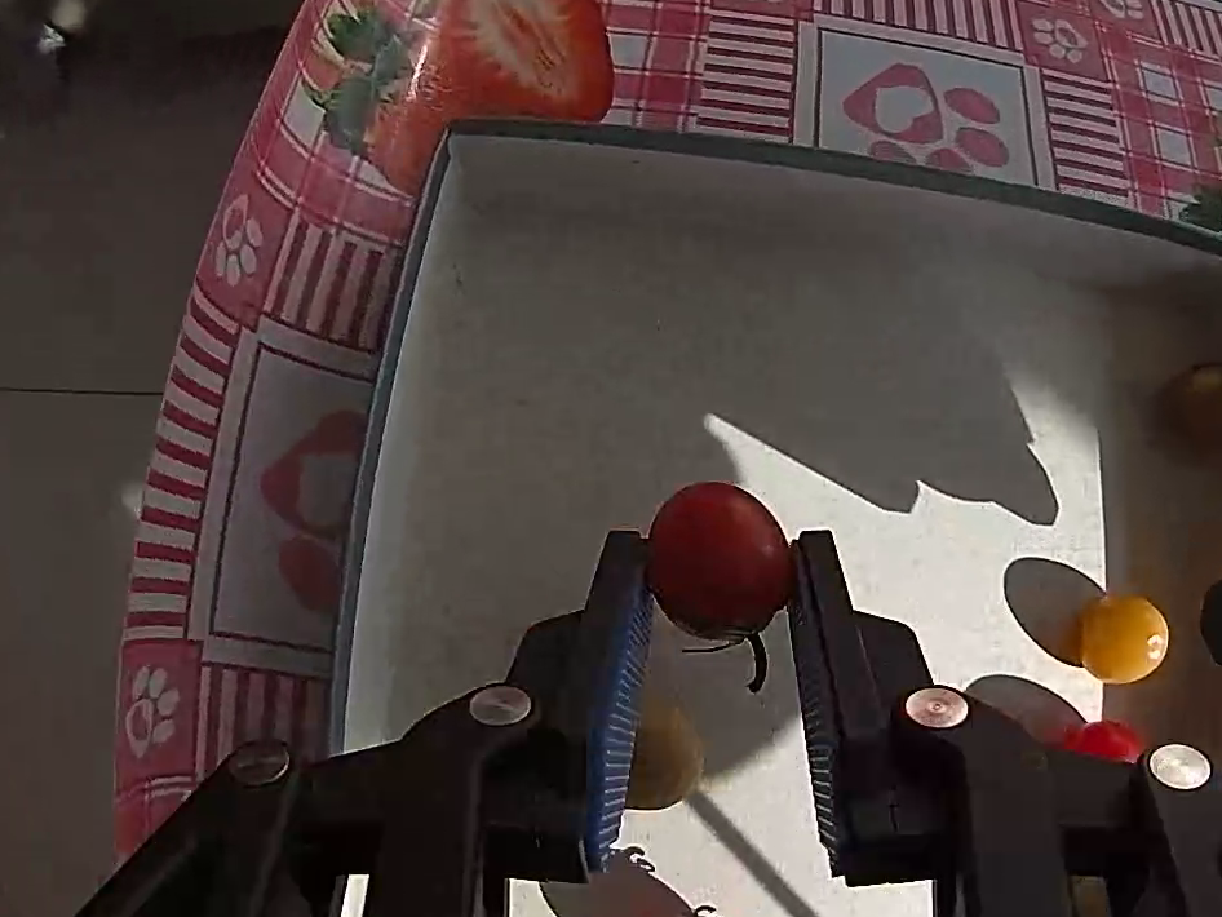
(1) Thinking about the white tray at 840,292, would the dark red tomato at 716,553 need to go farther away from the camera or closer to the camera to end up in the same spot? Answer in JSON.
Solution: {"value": "farther"}
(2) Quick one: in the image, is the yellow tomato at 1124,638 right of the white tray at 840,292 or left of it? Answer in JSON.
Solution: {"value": "right"}
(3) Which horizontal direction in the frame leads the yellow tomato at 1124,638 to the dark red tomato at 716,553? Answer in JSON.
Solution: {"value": "left"}
